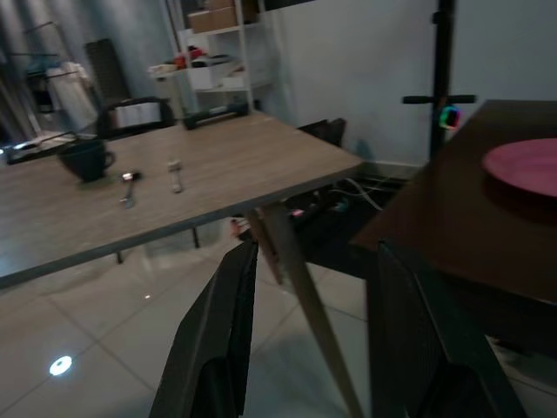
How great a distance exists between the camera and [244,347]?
81mm

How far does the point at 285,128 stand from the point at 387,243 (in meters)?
0.696

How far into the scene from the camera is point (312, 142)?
648 millimetres

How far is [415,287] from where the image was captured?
0.081m

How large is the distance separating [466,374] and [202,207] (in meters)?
0.441

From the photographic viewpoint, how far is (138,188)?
591mm

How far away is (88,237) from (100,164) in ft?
0.966

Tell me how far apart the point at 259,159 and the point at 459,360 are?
22.19 inches

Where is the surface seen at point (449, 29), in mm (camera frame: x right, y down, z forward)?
(552, -562, 1152)

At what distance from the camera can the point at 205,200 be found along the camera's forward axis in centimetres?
50.0

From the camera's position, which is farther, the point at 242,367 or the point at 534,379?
the point at 534,379

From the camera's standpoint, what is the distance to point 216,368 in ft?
0.212

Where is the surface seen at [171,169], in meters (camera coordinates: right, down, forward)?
(-0.197, -0.059, 0.640)

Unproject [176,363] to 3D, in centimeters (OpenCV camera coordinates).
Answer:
(-2.0, 3.1, 6.7)

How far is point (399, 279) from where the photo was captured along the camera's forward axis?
3.50 inches

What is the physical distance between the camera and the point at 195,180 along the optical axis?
57.8cm

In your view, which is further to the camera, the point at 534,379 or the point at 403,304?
the point at 534,379

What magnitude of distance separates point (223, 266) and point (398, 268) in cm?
4.5

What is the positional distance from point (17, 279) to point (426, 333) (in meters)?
0.495

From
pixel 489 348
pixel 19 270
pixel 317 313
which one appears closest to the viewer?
pixel 489 348

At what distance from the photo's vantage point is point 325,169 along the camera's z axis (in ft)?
1.703

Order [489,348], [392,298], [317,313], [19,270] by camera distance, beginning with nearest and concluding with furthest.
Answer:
[489,348]
[392,298]
[19,270]
[317,313]

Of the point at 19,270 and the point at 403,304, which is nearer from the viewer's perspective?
the point at 403,304
